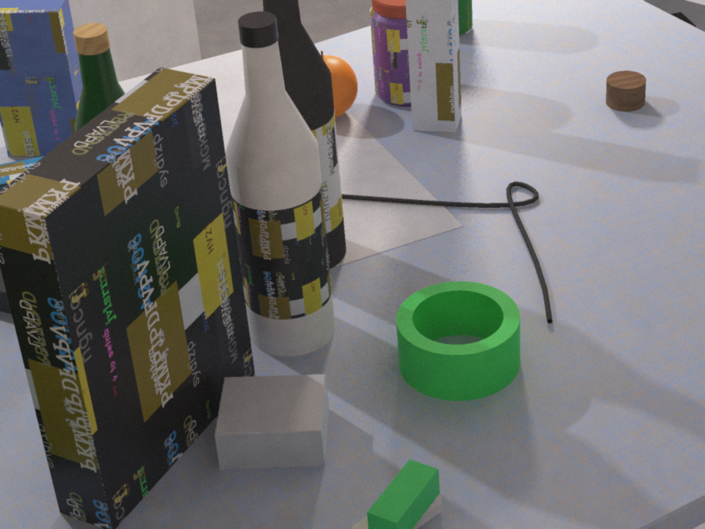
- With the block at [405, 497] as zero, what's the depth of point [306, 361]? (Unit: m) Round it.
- Approximately 0.2 metres.
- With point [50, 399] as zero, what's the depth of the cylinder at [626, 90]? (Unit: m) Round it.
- Approximately 0.5 metres.
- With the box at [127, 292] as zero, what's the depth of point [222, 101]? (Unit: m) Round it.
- Approximately 0.6 metres.
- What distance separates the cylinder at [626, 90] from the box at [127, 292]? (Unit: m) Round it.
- Around 0.7 metres, point to point.
